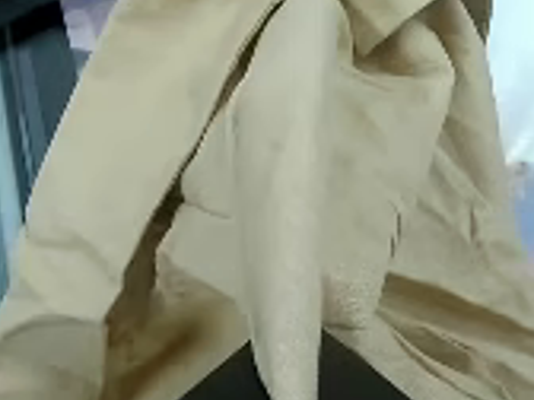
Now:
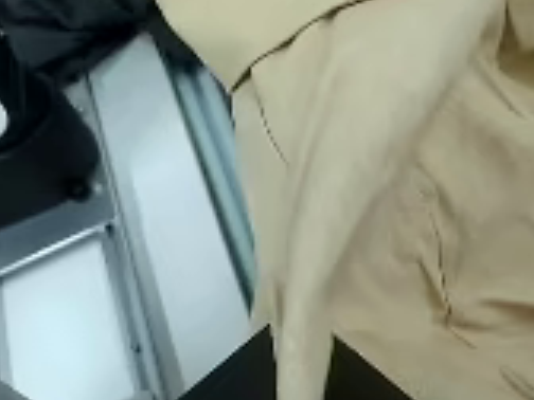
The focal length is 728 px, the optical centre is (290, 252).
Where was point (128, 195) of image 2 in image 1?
out of view
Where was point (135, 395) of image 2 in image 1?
out of view
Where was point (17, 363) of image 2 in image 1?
out of view
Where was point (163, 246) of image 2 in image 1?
out of view
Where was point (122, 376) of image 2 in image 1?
out of view
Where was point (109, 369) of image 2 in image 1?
out of view
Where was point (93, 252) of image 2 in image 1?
out of view
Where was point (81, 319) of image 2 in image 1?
out of view
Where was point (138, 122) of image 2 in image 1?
out of view
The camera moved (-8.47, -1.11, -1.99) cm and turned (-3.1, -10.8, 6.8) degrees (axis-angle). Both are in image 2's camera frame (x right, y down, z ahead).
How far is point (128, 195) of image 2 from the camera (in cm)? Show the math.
Match in image 1: out of view, so can't triangulate
Estimated depth ~ 66.1 cm
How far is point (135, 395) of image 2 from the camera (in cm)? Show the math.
Match in image 1: out of view, so can't triangulate
Estimated depth ~ 53.9 cm
